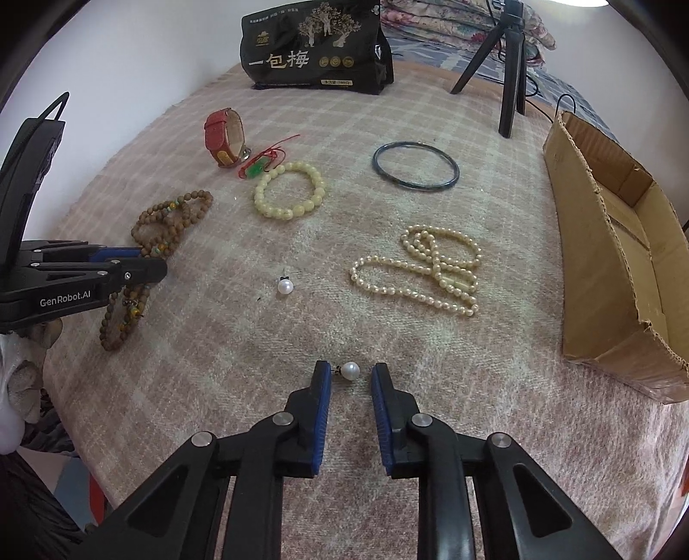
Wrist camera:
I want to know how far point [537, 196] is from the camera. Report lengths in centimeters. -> 17.1
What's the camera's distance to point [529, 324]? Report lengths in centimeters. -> 12.6
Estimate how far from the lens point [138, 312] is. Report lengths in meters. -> 0.140
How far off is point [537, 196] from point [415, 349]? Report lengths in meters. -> 0.177
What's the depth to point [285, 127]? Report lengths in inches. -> 9.2
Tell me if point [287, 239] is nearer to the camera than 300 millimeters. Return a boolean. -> True
